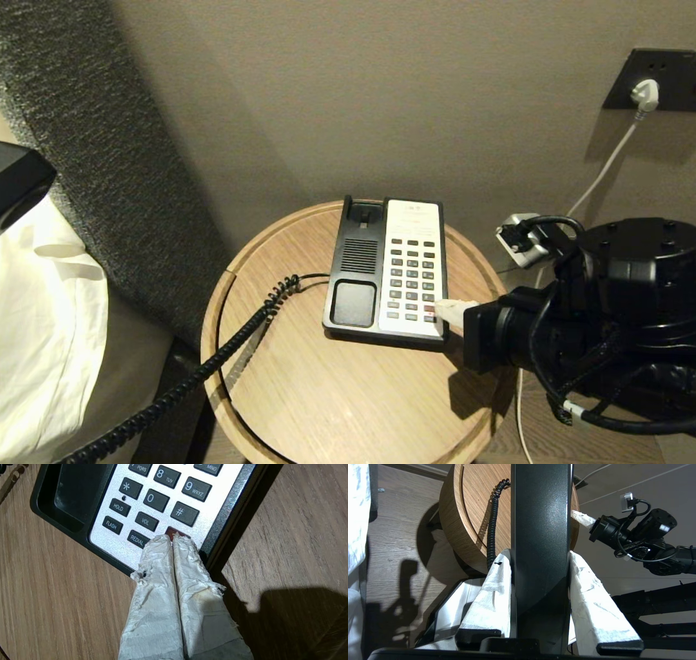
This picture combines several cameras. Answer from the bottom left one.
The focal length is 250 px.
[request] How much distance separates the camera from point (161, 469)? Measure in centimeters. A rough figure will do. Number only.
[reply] 15
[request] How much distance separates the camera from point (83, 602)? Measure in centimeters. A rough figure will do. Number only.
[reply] 20
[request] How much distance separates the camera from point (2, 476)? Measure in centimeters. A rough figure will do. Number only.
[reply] 25
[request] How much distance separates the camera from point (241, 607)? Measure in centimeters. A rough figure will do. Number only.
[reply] 17
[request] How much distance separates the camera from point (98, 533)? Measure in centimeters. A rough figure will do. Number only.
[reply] 17
